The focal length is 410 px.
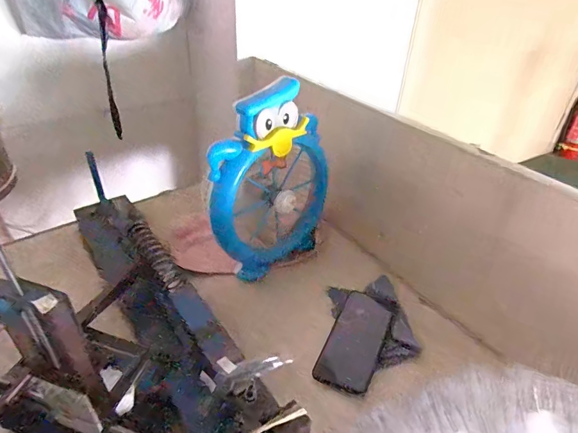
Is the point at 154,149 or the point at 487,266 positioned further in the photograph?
the point at 154,149

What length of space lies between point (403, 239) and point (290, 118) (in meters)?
0.274

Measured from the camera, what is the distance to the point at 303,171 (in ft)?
2.656

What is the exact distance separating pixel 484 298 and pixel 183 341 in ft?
1.428

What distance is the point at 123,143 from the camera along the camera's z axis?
113.3 centimetres

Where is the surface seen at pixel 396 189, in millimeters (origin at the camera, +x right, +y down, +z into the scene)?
(176, -44, 671)

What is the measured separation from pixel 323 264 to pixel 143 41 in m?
0.698

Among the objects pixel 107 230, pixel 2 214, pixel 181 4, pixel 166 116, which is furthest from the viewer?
pixel 166 116

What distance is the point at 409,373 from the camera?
554 mm

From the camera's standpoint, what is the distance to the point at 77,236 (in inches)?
31.59

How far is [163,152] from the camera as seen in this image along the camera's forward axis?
1271 mm

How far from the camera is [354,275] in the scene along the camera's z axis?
0.713 metres

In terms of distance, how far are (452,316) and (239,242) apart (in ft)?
1.179

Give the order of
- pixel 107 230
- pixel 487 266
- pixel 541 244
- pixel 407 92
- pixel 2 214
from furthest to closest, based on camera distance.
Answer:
pixel 407 92
pixel 2 214
pixel 107 230
pixel 487 266
pixel 541 244

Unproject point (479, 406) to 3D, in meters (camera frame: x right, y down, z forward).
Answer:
(0.179, 0.179, 0.387)

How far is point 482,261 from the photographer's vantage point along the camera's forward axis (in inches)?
23.73

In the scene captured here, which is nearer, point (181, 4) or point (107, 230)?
point (107, 230)

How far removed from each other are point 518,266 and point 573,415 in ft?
0.785

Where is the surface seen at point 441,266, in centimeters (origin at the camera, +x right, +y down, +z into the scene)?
(24.1, 8.0, 65.3)

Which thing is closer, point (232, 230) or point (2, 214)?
point (232, 230)

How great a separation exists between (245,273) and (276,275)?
2.16 inches

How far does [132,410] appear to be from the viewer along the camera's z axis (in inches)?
18.13

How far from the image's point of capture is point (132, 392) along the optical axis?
451mm
